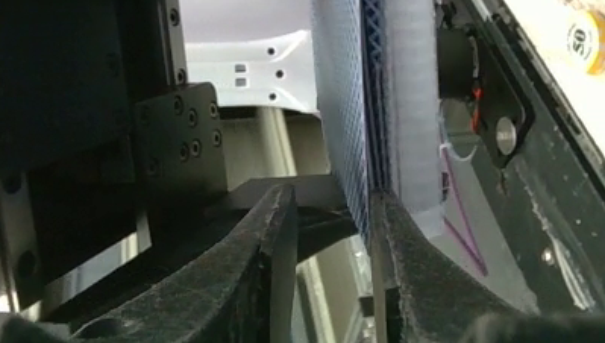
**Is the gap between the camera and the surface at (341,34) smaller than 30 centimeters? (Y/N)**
Y

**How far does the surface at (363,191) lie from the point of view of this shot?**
15.9 centimeters

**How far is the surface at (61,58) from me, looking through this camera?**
16.1 centimeters

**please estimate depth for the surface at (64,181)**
17.8 centimeters

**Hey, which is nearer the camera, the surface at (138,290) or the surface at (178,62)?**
The surface at (138,290)

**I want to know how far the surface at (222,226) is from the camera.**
19.8 centimeters

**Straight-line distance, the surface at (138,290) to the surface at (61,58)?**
5.9 centimeters

